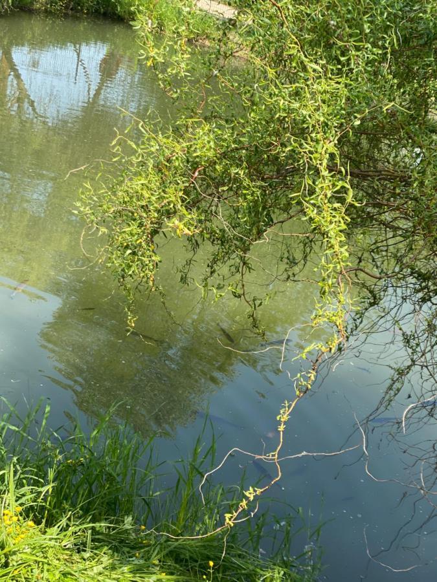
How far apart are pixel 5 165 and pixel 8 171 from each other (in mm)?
215

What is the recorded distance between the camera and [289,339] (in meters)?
6.18

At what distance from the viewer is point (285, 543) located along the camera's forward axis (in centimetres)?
359

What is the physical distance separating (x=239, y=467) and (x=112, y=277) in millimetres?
2527

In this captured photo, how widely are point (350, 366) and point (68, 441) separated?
3.09 m

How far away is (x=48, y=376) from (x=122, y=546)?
6.46 feet

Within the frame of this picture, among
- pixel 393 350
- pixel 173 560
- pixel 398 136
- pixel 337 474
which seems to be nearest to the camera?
pixel 173 560

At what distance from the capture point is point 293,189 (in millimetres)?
3895

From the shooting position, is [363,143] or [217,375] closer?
[363,143]

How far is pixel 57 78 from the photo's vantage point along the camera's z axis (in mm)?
13039

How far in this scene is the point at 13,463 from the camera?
3275 mm

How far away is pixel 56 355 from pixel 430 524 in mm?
2791

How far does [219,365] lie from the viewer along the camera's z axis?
550 centimetres

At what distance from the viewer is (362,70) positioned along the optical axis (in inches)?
133

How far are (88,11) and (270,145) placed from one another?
19.4 m

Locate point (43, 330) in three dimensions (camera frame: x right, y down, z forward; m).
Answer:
(-1.34, 0.30, 5.36)

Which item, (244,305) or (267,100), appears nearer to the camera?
(267,100)

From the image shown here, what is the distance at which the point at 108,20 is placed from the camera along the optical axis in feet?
70.1

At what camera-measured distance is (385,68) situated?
11.5ft

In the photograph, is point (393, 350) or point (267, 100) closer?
point (267, 100)

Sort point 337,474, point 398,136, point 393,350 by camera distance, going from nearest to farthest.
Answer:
1. point 398,136
2. point 337,474
3. point 393,350

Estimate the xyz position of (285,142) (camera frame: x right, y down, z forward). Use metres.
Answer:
(0.36, -0.79, 3.72)

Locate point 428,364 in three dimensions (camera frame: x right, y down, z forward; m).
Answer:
(1.33, 0.46, 4.41)
